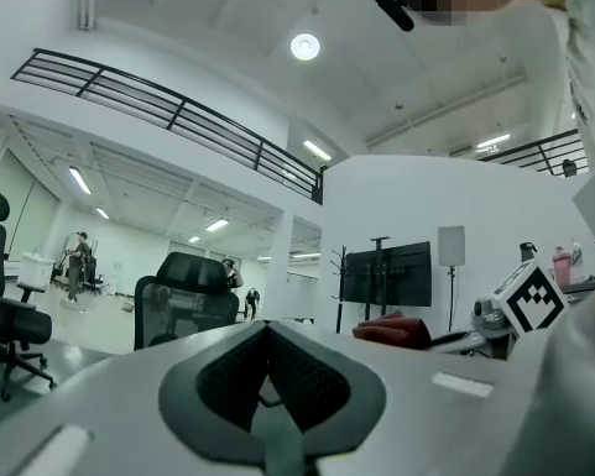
Q1. i need the depth for point (396, 109)
Give it in m. Digits only.
A1. 4.04

Q2. Of point (103, 193) and point (230, 163), which one is farther from the camera?
A2. point (103, 193)

Q3. How far does point (427, 170) lie from the point of view of this shot, in m? Digits only.
A3. 2.40

Q4. Tell me which of point (249, 58) and point (162, 166) is more distant from the lens.
A4. point (249, 58)

Q5. Range to point (285, 71), in m? Digits only.
A5. 3.53

